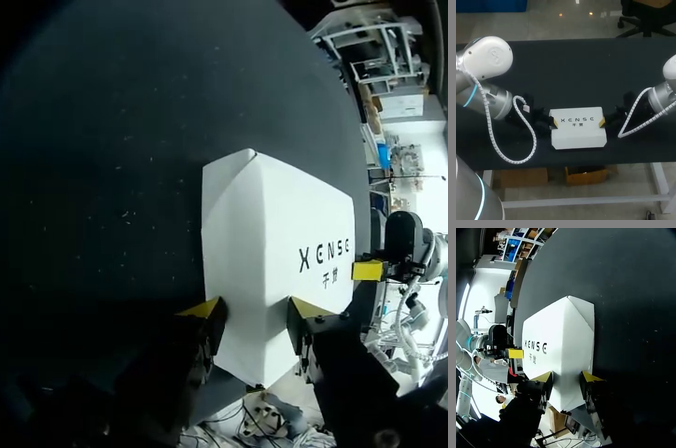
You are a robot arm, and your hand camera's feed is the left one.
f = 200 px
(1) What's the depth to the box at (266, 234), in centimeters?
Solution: About 9.5 cm.
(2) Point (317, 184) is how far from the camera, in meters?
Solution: About 0.135 m.
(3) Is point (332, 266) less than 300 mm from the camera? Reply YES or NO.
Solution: YES.
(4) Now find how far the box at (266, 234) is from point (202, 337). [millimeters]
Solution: About 58 mm.
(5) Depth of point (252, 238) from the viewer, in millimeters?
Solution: About 97 mm.
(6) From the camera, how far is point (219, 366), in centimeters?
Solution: About 11.3 cm.
